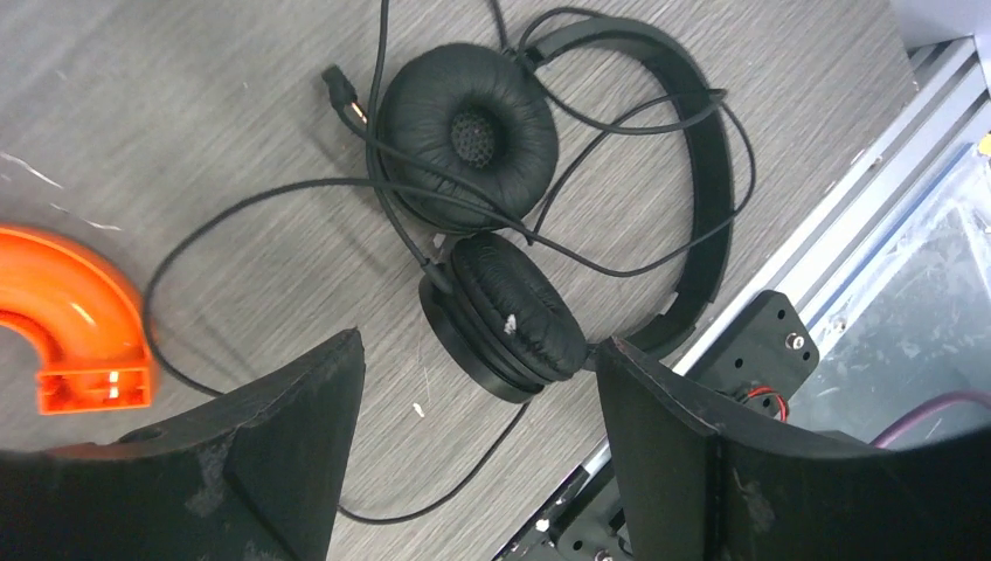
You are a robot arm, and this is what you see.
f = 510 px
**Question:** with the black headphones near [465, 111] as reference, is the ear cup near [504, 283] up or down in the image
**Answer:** down

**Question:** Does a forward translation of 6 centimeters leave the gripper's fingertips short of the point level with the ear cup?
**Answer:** no

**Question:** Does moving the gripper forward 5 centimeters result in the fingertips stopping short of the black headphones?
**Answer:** yes

